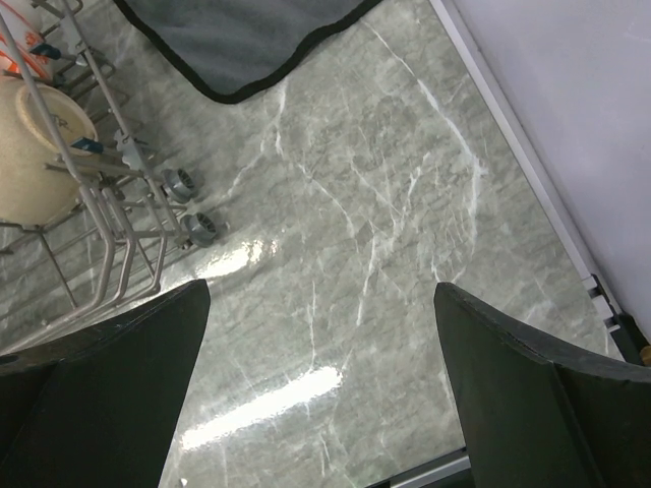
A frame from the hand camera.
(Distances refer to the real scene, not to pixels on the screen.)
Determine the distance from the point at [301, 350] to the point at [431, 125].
Just about 240 mm.
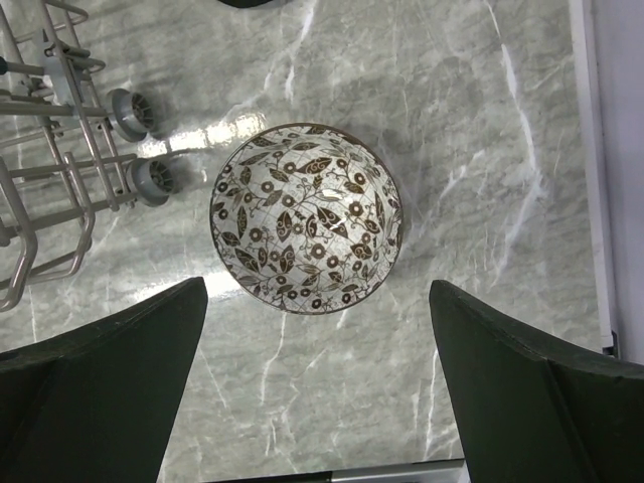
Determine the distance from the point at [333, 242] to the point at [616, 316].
Just about 245 mm.
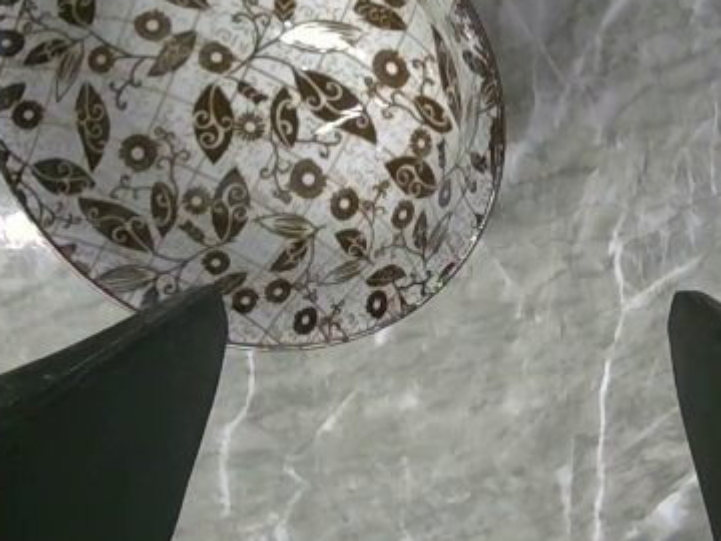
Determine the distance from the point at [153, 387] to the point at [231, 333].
Just about 84 mm.
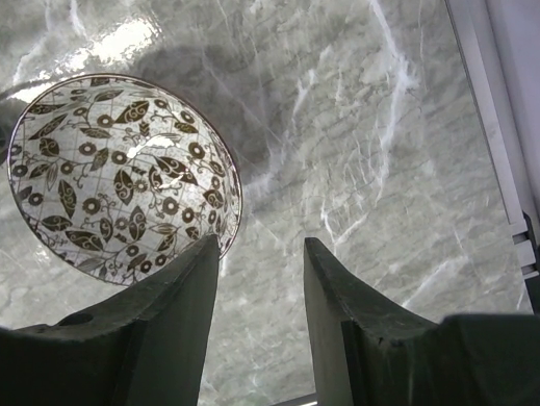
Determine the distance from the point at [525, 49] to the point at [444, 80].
Just about 45 mm.
